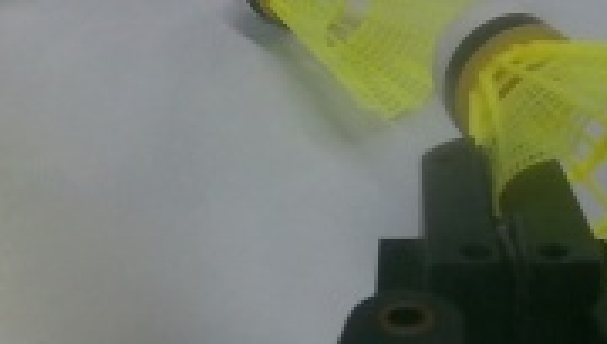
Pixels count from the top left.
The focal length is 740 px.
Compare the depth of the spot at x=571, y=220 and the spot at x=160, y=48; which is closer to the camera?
The spot at x=571, y=220.
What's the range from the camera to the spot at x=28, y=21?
27.8 centimeters.
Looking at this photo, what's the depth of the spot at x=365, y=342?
6.9 centimeters.
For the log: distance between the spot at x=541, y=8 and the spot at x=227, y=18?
10.9 centimeters.
